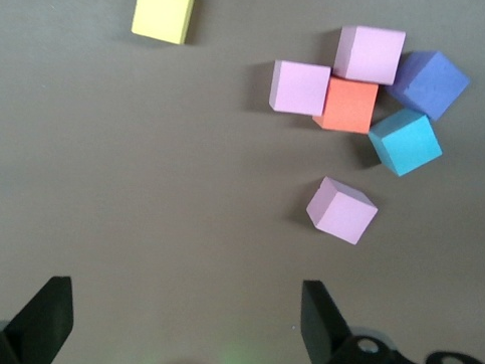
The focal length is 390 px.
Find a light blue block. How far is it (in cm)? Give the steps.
Location: (404, 139)
Opposite edges: (392, 115), (418, 167)
Span in the image = √((418 − 392)² + (167 − 115)²) = 58 px
True span ≈ 7.6 cm
Depth = focal length × true span / span in the image = 390 × 7.6 / 58 = 51.1 cm
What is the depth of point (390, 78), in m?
0.472
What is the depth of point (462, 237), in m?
0.590
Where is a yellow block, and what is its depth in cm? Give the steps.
Location: (165, 5)
Opposite edges: (135, 5), (189, 18)
Span in the image = √((189 − 135)² + (18 − 5)²) = 56 px
True span ≈ 6.5 cm
Depth = focal length × true span / span in the image = 390 × 6.5 / 56 = 45.3 cm
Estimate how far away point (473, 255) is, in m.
0.598
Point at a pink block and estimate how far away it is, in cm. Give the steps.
Location: (341, 211)
Opposite edges: (313, 197), (368, 224)
Span in the image = √((368 − 313)² + (224 − 197)²) = 61 px
True span ≈ 8.3 cm
Depth = focal length × true span / span in the image = 390 × 8.3 / 61 = 53.1 cm
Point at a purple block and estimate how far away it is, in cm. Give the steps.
Location: (299, 85)
Opposite edges: (272, 84), (326, 92)
Span in the image = √((326 − 272)² + (92 − 84)²) = 55 px
True span ≈ 6.6 cm
Depth = focal length × true span / span in the image = 390 × 6.6 / 55 = 46.8 cm
